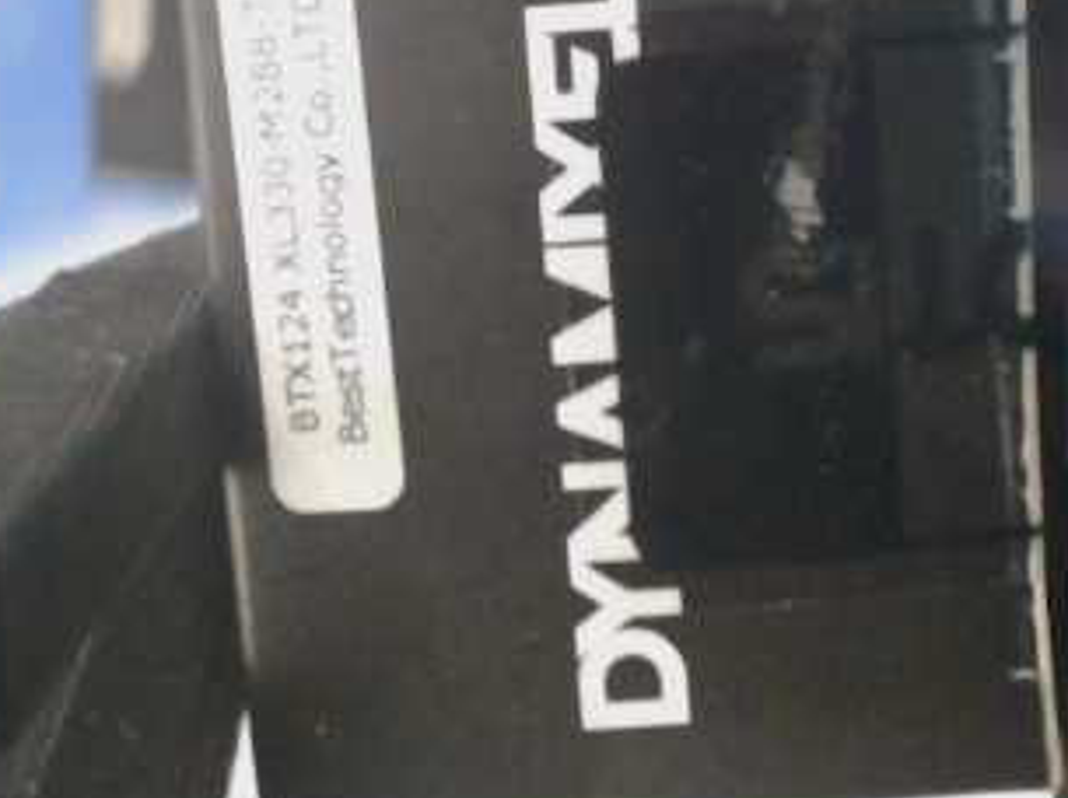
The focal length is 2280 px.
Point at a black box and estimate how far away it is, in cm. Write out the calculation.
Pixel: (618, 127)
Opposite edges: (227, 348), (1026, 285)
Span in pixels = sqrt((1026 - 227)^2 + (348 - 285)^2) = 801 px
True span: about 4.6 cm
Depth = focal length * true span / span in pixels = 2280 * 4.6 / 801 = 13.1 cm
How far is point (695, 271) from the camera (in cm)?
12.8
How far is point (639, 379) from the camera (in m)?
0.130
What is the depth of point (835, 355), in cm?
12.9
